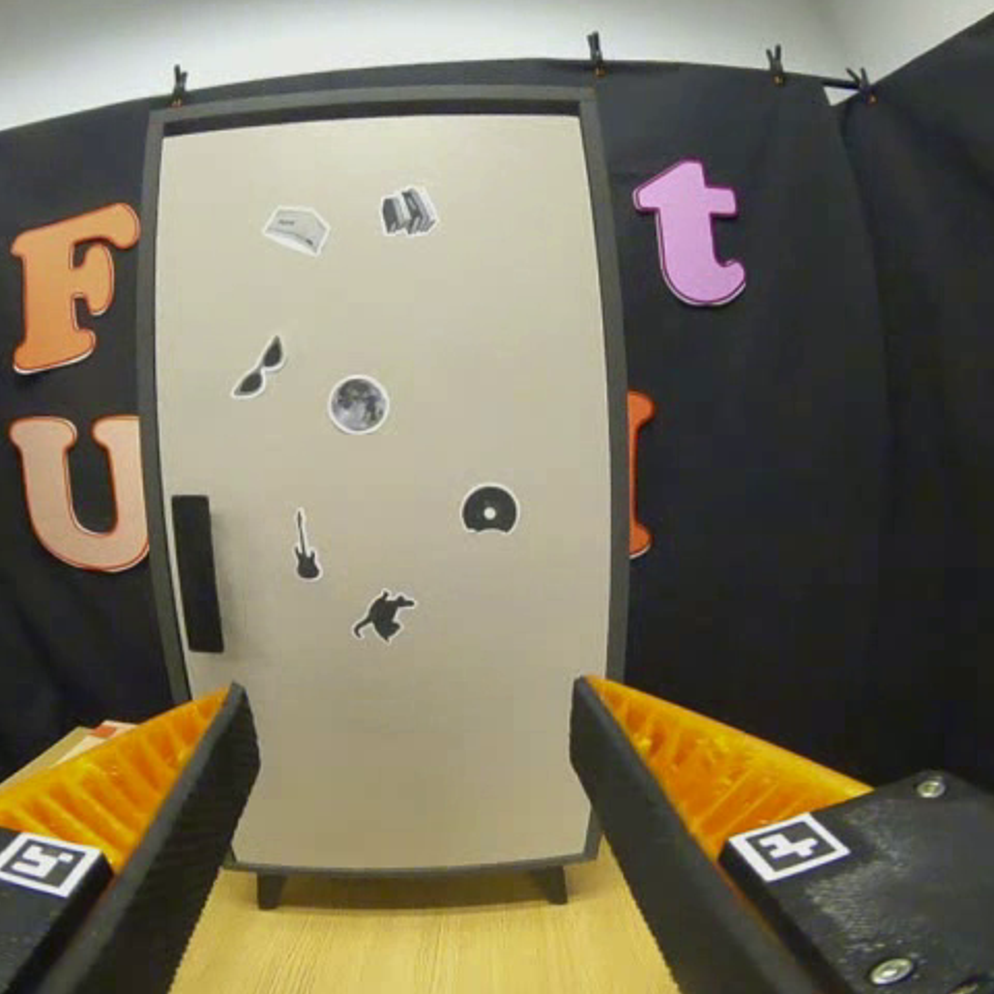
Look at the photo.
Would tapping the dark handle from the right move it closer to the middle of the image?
No.

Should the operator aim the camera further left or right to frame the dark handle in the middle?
Left.

